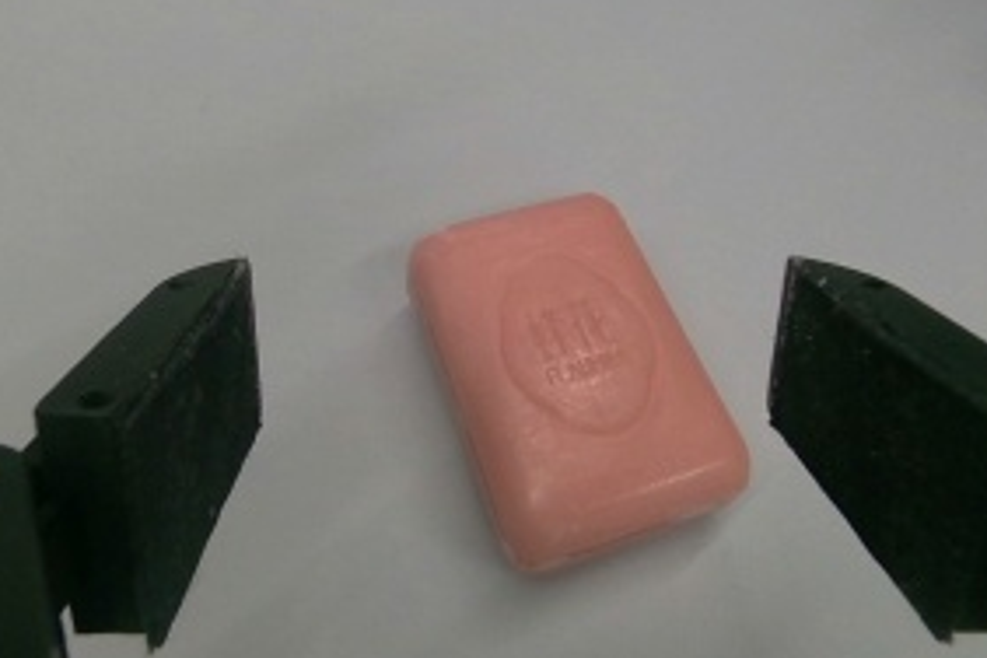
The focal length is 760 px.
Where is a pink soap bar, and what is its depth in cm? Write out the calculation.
Pixel: (593, 421)
Endpoints: (519, 210), (636, 532)
Apparent size = sqrt((636 - 519)^2 + (532 - 210)^2) = 343 px
Physical size ≈ 7.4 cm
Depth = focal length * physical size / apparent size = 760 * 7.4 / 343 = 16.4 cm
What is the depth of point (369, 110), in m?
0.232
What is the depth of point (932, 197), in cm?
22.3
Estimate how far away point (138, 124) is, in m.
0.226
